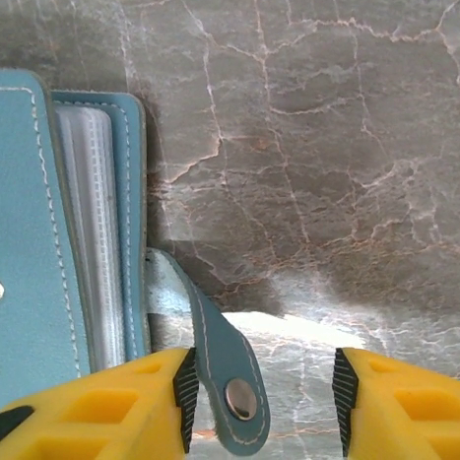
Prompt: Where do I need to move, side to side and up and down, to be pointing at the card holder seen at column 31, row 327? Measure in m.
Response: left: 0.062, then up: 0.003

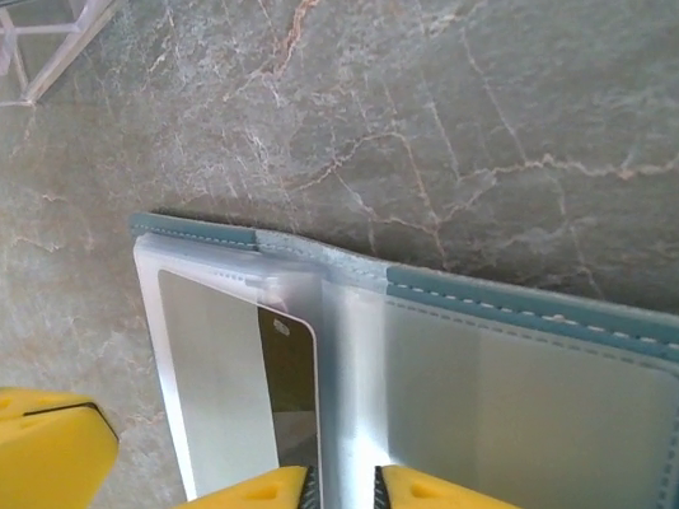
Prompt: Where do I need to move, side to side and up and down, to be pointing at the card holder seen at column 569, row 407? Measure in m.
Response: right: 0.033, then up: 0.026

